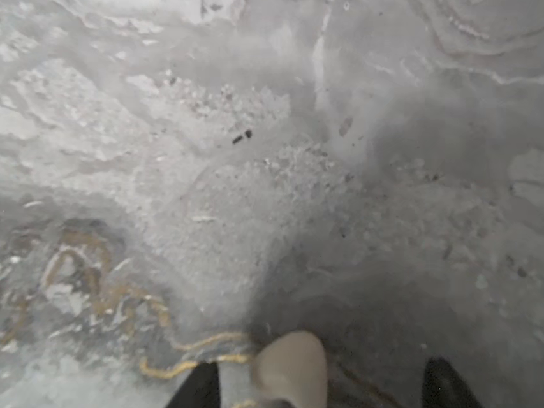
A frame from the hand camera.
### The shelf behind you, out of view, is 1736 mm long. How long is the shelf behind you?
The shelf behind you is 1736 mm long.

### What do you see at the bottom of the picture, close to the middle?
A smooth, rounded beige object

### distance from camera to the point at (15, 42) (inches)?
about 5.2 inches

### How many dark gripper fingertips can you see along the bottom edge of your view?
You can see two dark gripper fingertips.

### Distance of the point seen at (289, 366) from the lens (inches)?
about 4.3 inches

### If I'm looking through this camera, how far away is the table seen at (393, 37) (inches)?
about 4.3 inches

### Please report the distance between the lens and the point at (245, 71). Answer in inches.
about 4.7 inches

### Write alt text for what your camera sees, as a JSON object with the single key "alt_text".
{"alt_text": "A small rounded beige object near the gripper on a grey marbled surface with wavy yellow lines at lower left"}

